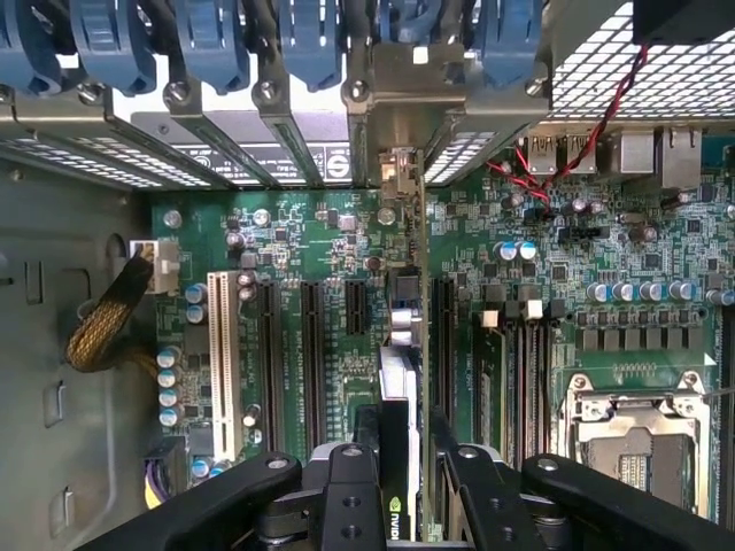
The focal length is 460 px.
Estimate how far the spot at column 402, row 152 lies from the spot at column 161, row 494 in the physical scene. 166 mm.
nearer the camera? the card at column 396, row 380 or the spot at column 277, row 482 The spot at column 277, row 482.
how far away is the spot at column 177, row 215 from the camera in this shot 209 mm.
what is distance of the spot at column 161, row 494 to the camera 185 mm.
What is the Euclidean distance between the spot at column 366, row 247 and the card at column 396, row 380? 81 mm.
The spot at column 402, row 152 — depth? 144 mm.
